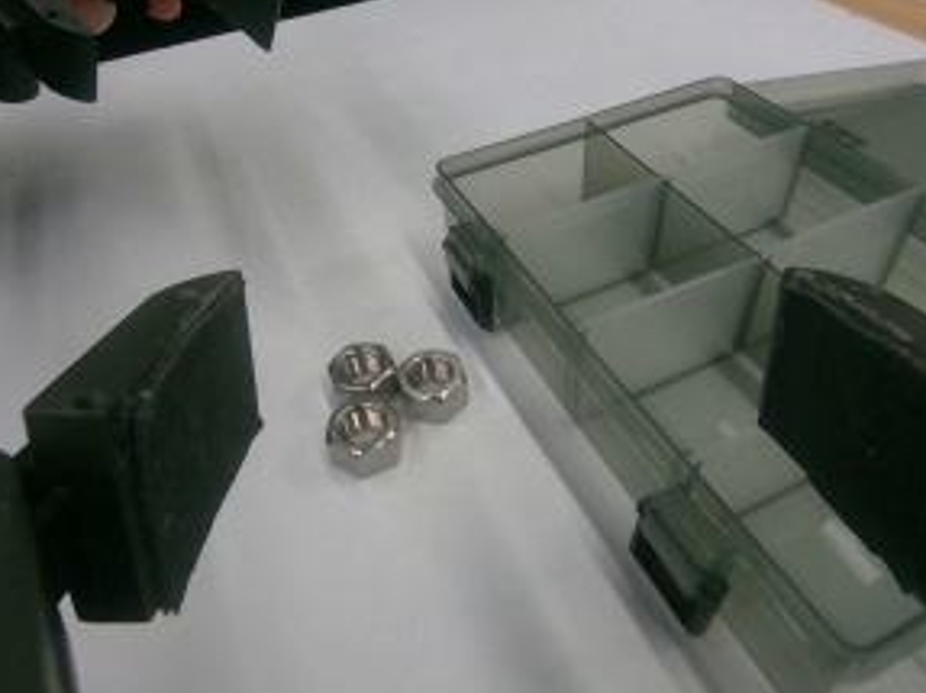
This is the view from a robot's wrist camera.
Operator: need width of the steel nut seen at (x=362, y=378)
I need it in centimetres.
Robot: 2.1
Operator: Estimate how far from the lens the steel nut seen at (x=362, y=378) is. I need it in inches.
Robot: 8.8
